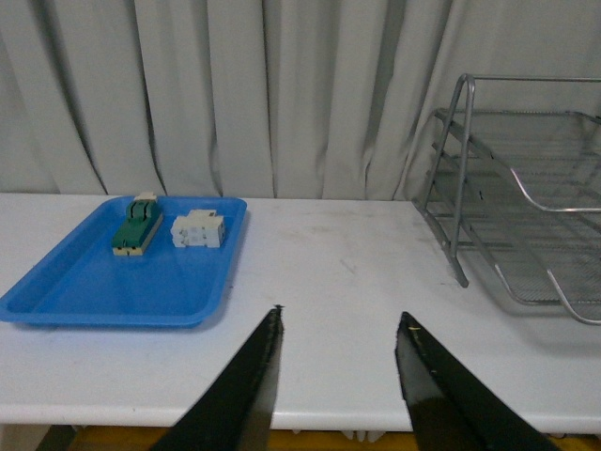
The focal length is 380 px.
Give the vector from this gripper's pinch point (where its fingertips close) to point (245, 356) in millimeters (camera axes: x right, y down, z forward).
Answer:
(-20, 5, -23)

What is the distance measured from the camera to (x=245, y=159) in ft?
2.28

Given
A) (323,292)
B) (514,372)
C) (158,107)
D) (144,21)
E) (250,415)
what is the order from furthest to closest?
(158,107), (144,21), (323,292), (514,372), (250,415)

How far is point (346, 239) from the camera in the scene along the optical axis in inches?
24.77

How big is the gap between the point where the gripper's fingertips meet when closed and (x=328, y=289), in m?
0.42

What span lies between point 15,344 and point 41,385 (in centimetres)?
8.1

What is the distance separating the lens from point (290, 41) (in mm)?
577

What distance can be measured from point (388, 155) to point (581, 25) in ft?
1.12

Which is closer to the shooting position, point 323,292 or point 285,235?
point 323,292

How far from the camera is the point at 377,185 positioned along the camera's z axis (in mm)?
735

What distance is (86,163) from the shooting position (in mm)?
706

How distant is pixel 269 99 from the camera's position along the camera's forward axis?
64.7cm

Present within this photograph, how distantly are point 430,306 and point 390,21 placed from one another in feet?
1.42

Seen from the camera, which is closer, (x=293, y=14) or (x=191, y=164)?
(x=293, y=14)

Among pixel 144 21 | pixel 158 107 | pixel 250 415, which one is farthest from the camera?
pixel 158 107

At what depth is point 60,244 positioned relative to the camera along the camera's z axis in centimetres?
54.7

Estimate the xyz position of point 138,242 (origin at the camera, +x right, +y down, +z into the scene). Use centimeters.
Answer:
(-24.2, 1.7, 55.9)

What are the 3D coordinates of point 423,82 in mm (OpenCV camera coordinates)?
(204, -248, 620)

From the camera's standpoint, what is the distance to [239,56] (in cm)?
59.2

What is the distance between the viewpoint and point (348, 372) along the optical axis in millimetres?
396

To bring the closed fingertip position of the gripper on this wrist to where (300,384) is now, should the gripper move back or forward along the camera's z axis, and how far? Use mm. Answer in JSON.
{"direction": "forward", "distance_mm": 279}

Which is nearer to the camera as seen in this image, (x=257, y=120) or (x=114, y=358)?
(x=114, y=358)

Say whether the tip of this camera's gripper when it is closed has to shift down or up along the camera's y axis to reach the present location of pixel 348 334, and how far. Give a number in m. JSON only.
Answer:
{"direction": "down", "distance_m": 0.101}

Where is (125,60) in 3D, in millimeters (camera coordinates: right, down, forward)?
(-283, -276, 602)

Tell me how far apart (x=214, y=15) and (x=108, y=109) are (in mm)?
248

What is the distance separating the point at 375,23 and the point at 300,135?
21.2 cm

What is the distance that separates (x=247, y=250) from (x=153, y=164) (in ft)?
0.91
